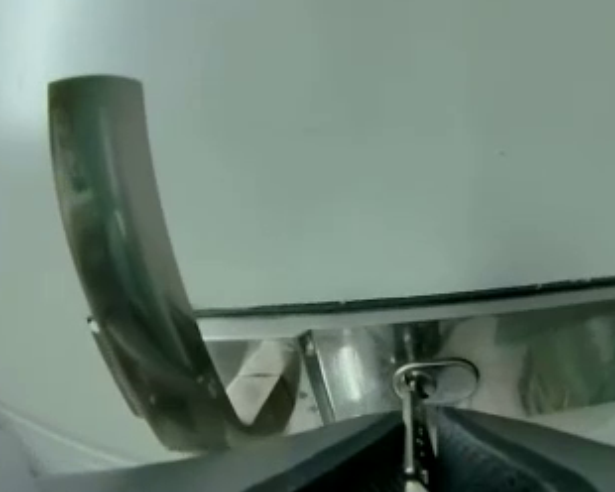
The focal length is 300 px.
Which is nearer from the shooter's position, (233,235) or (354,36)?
(354,36)

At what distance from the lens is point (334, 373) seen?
132mm

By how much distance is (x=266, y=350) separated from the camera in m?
0.136

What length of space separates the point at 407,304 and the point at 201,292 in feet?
0.327

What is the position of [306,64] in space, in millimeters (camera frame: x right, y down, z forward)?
(-4, -70, 112)

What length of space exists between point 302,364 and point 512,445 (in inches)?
3.69

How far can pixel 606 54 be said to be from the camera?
7.2 centimetres

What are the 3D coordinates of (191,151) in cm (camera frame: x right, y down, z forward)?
(-5.2, -4.0, 13.5)

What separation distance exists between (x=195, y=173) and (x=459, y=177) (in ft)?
0.368

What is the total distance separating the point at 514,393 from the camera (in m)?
0.114

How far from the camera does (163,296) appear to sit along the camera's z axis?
0.282 ft

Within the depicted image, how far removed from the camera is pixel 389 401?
13.1cm

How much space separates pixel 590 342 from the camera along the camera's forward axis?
0.097 metres

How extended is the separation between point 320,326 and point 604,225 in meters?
0.136

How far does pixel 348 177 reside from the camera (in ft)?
0.389

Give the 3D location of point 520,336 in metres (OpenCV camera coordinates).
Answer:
(0.092, 0.041, 0.106)

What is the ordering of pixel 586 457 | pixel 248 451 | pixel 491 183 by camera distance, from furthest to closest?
1. pixel 491 183
2. pixel 248 451
3. pixel 586 457

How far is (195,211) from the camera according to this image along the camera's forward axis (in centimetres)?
14.2

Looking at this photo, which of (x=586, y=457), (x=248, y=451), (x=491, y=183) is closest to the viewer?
(x=586, y=457)

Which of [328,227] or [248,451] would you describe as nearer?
[248,451]

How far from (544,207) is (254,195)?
4.81 inches

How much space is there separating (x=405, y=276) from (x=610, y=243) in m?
0.098

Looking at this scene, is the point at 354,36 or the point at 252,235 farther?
the point at 252,235
